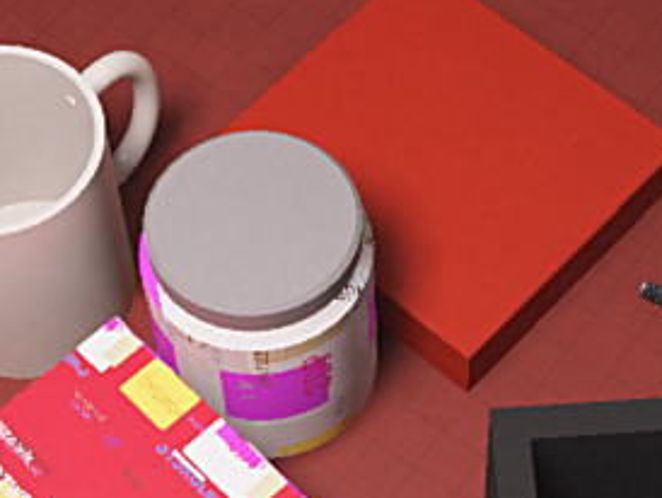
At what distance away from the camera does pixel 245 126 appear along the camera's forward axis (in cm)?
86.4

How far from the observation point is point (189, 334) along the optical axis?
750 millimetres

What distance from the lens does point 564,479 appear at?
0.765 meters

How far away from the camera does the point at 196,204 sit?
753 millimetres

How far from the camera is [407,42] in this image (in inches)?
34.76

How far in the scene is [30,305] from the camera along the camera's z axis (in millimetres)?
798
